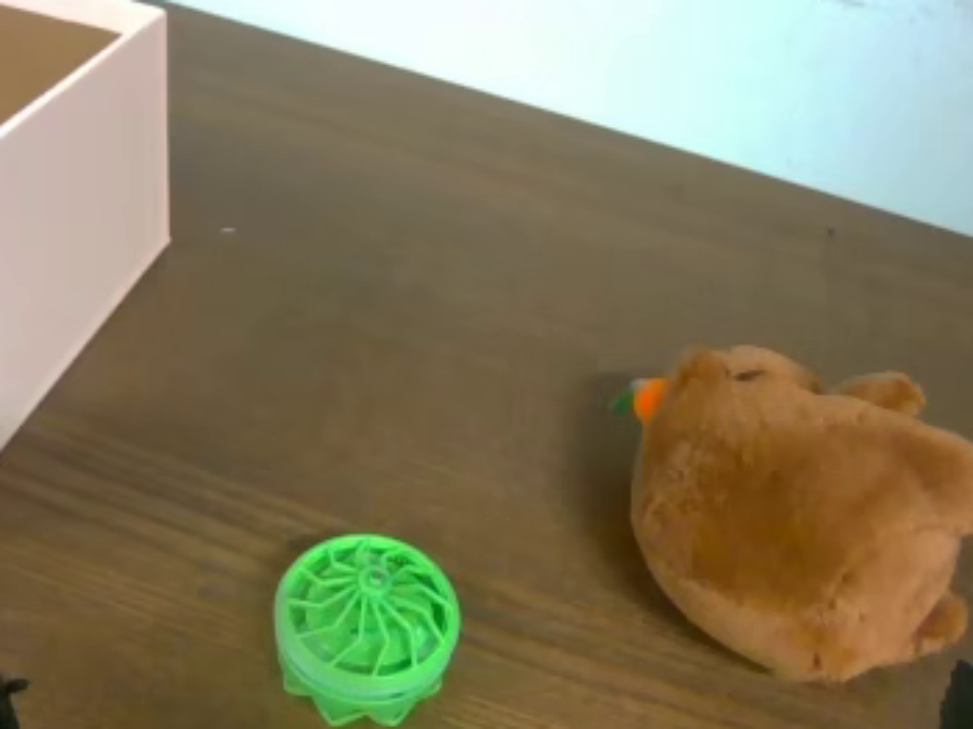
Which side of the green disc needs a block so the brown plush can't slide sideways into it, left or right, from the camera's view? right
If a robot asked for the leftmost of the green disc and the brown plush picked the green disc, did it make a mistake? no
